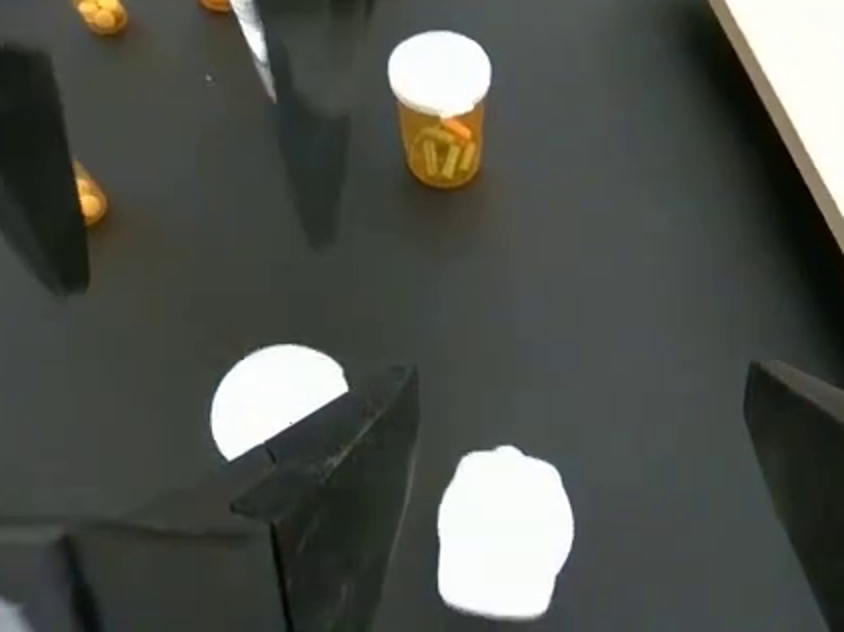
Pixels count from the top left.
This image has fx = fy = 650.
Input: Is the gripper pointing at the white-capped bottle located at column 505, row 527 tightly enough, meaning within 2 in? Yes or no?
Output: no
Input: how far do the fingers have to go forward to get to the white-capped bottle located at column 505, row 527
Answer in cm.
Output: ~5.6 cm
